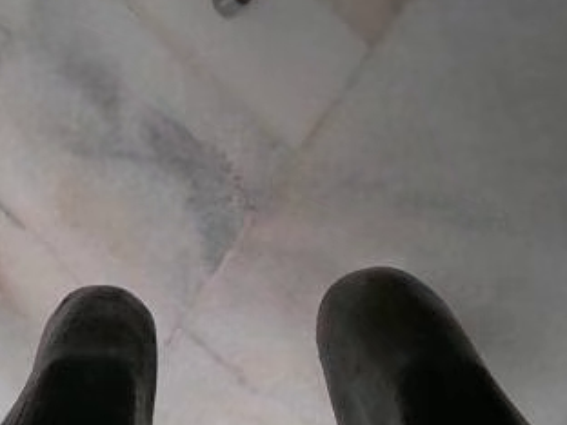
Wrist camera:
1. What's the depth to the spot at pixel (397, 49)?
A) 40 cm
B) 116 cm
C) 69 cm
C)
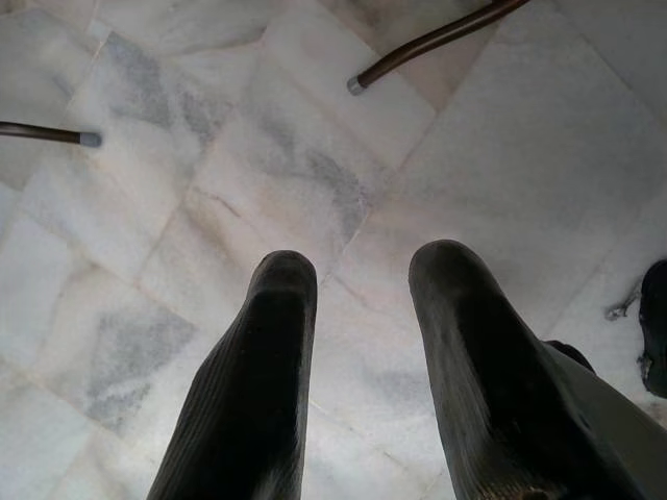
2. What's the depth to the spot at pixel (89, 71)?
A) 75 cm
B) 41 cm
A)
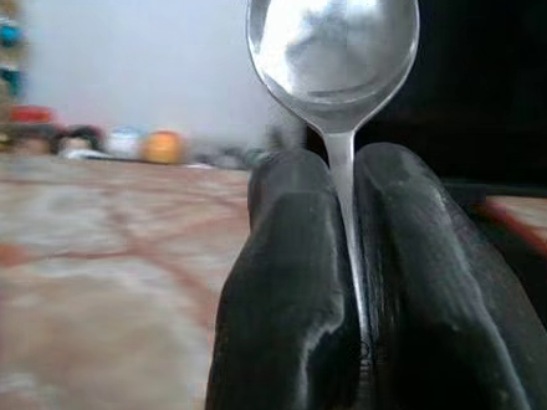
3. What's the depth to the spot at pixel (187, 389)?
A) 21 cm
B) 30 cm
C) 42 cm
B)
